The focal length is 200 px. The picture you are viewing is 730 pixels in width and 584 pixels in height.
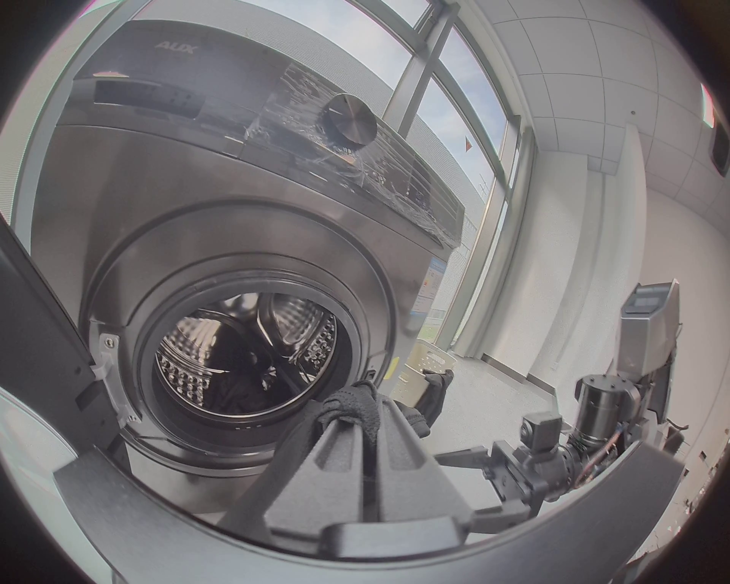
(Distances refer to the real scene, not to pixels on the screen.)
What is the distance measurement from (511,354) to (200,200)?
8.236ft

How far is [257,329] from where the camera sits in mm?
491

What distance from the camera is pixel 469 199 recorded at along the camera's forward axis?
1494 mm

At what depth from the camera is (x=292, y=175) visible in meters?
0.160

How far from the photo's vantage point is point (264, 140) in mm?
132

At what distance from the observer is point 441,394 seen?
635mm

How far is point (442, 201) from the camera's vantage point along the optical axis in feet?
0.973

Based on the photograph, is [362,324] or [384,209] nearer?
[384,209]

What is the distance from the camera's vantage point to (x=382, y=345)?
354 millimetres

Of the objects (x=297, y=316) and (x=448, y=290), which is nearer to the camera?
(x=297, y=316)

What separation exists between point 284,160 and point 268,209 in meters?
0.048

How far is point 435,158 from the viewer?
1.095 meters

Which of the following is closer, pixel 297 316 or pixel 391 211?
pixel 391 211

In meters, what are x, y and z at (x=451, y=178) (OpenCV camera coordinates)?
(0.639, -0.833, 1.257)

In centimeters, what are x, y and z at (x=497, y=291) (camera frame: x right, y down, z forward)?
(141.2, 0.0, 184.5)

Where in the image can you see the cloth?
[351, 403]

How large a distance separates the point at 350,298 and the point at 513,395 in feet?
6.859

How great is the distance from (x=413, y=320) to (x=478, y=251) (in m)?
1.761
